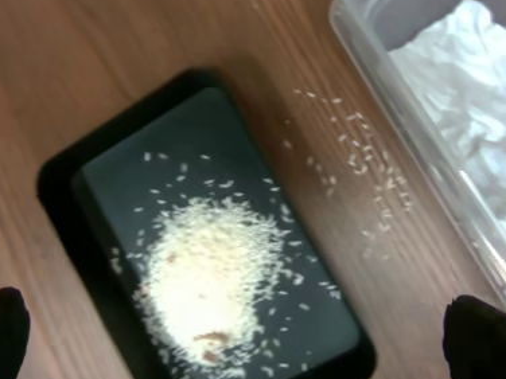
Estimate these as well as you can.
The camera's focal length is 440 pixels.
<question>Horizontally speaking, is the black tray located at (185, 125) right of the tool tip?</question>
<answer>nope</answer>
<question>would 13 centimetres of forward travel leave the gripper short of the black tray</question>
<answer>yep</answer>
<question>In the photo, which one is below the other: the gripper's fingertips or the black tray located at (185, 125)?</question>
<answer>the gripper's fingertips</answer>
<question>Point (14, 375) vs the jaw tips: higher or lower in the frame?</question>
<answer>lower</answer>
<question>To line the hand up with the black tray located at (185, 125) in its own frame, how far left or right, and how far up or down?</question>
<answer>left 4.7 centimetres, down 7.0 centimetres</answer>
